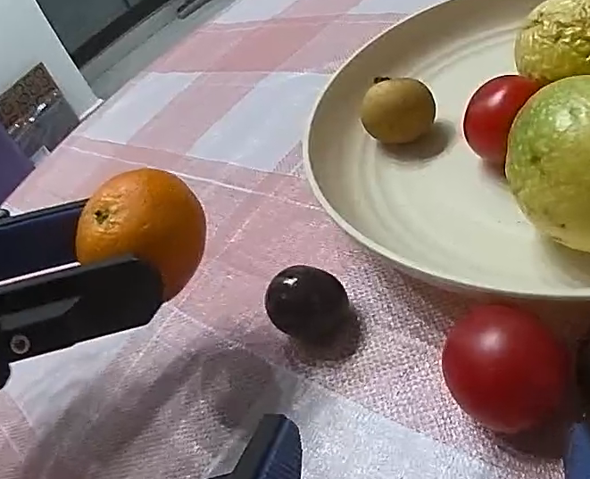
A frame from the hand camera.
Prompt: Work out how far the surface at (206, 15) is from the camera's viewpoint. (in m)
Response: 2.436 metres or so.

Prompt: How far does the surface at (519, 165) sit from the surface at (206, 15)? (in m)
Response: Looks like 2.580 metres.

Prompt: What is the distance between the camera and the surface at (259, 144)? (in m)
Response: Roughly 0.269 metres.

Prompt: Depth estimate for the surface at (519, 165), please. (in m)
Response: Approximately 0.129 metres.

